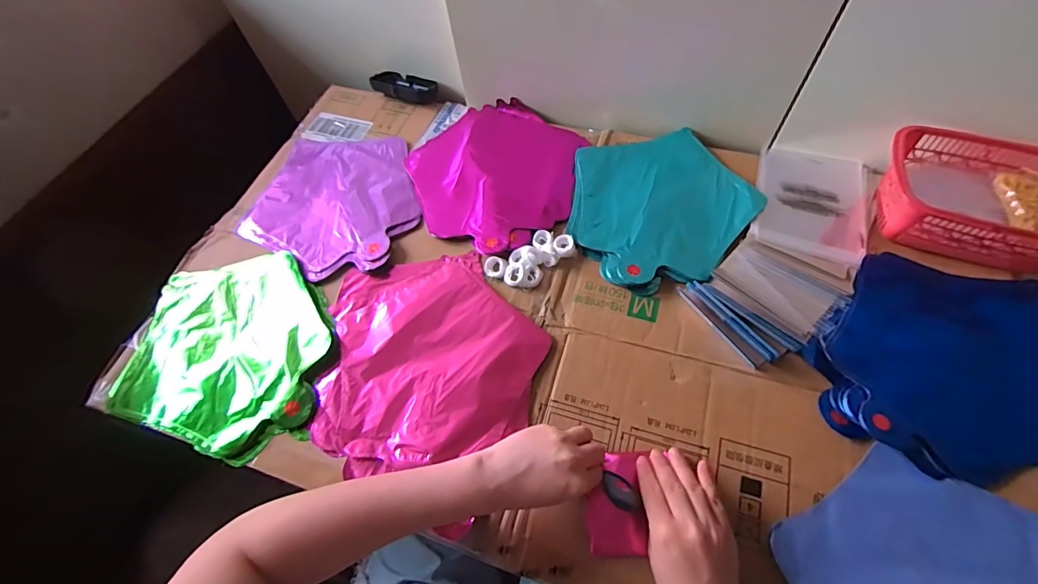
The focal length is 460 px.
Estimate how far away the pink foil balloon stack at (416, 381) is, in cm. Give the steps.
Edges: (317, 384), (531, 384)
Real size: about 23.9 cm
Size in pixels = 531 - 317 = 214 px
Distance from the camera = focal length * real size / size in pixels = 460 * 23.9 / 214 = 51.4 cm
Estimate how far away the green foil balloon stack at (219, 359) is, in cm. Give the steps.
Edges: (287, 252), (201, 454)
Real size: about 25.6 cm
Size in pixels = sqrt((287 - 201)^2 + (454 - 252)^2) = 220 px
Distance from the camera = focal length * real size / size in pixels = 460 * 25.6 / 220 = 53.5 cm
